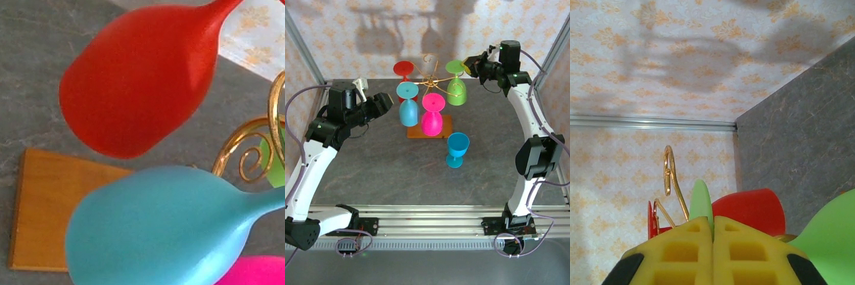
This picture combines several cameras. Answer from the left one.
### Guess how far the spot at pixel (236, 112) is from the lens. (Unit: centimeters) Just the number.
67.6

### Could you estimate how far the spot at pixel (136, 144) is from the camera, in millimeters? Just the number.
273

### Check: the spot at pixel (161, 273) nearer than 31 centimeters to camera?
Yes

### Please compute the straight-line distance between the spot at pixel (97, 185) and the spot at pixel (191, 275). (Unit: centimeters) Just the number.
27.9

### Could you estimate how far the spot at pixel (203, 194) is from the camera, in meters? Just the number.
0.189

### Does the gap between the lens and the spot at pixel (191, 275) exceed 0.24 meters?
No

